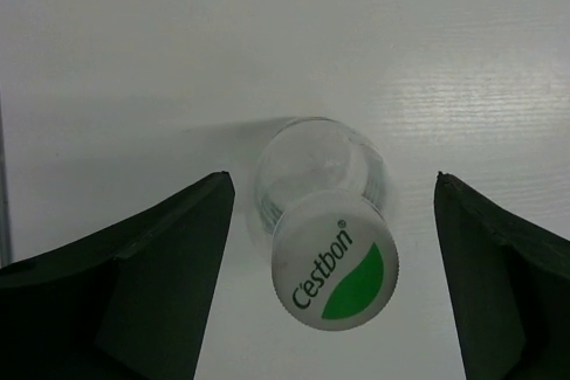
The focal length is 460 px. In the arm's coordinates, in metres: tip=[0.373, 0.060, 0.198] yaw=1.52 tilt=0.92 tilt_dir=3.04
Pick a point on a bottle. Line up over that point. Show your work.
Bottle: at (323, 195)
Going straight down, the gripper lands at: (328, 184)
Gap right in the picture ≈ -0.002 m
Gap up in the picture ≈ 0.000 m
Picture right, in the arm's axes = (cos(yaw), sin(yaw)) = (cos(1.52), sin(1.52)) = (0.051, 0.999)
Picture up, in the arm's axes = (-sin(yaw), cos(yaw)) = (-0.999, 0.051)
Move = gap right × picture right + gap up × picture up = -0.002 × (0.051, 0.999) + 0.000 × (-0.999, 0.051) = (0.000, -0.002) m
Target = tip + move = (0.373, 0.060) + (0.000, -0.002) = (0.373, 0.058) m
Distance to move = √(0.000² + (-0.002)²) = 0.002 m
Already lined up (within 0.02 m)? 0.002 < 0.02, so yes
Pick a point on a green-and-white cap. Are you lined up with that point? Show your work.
Green-and-white cap: at (336, 267)
Going straight down, the gripper lands at: (328, 184)
Gap right in the picture ≈ 0.001 m
Gap up in the picture ≈ -0.017 m
Picture right, in the arm's axes = (cos(yaw), sin(yaw)) = (cos(1.52), sin(1.52)) = (0.051, 0.999)
Picture up, in the arm's axes = (-sin(yaw), cos(yaw)) = (-0.999, 0.051)
Move = gap right × picture right + gap up × picture up = 0.001 × (0.051, 0.999) + (-0.017) × (-0.999, 0.051) = (0.017, 0.000) m
Target = tip + move = (0.373, 0.060) + (0.017, 0.000) = (0.390, 0.060) m
Distance to move = √(0.017² + 0.000²) = 0.017 m
Lined up (within 0.02 m)? 0.017 < 0.02, so yes
